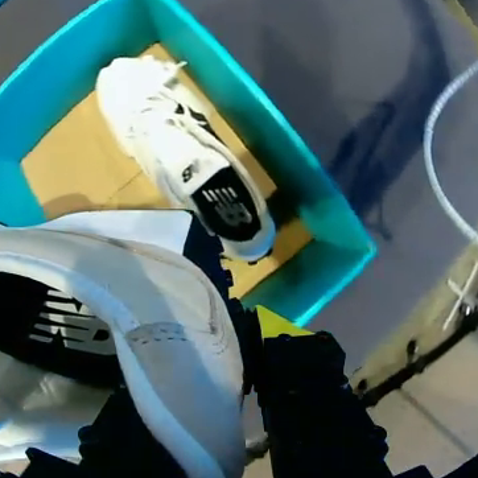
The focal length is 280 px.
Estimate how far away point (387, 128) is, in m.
0.378
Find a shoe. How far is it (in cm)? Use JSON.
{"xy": [159, 122], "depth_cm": 26.2}
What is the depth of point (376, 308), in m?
0.374
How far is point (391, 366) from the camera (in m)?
1.200
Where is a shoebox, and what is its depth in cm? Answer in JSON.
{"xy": [38, 157], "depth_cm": 33.2}
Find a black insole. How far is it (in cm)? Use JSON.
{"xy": [226, 206], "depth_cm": 31.1}
